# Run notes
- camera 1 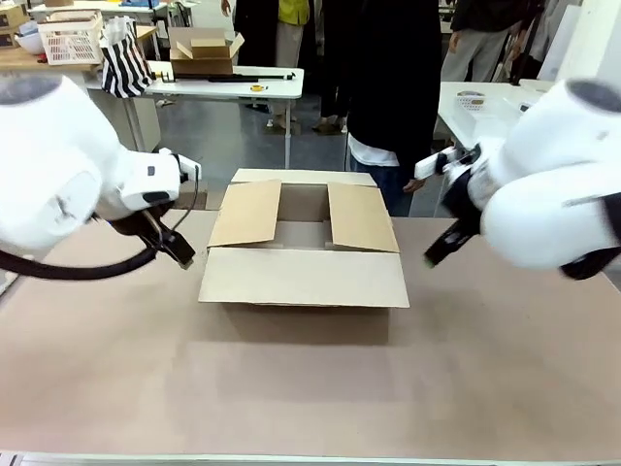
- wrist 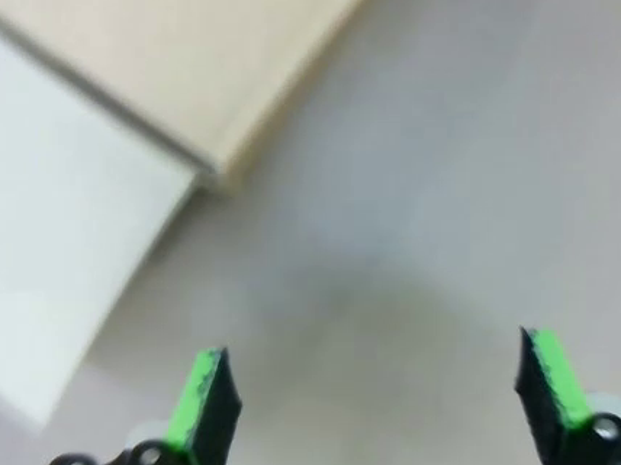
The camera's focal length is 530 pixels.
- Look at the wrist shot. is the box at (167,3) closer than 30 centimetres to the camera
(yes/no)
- yes
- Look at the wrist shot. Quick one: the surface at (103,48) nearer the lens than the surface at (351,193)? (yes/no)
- yes
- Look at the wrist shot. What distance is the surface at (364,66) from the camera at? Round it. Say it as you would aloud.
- twenty-seven centimetres
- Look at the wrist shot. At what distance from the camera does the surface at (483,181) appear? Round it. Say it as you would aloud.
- twenty-eight centimetres
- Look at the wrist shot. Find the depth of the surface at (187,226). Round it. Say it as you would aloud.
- twenty-seven centimetres
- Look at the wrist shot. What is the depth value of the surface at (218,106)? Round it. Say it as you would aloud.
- sixteen centimetres
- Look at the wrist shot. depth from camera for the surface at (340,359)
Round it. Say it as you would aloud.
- twenty-eight centimetres
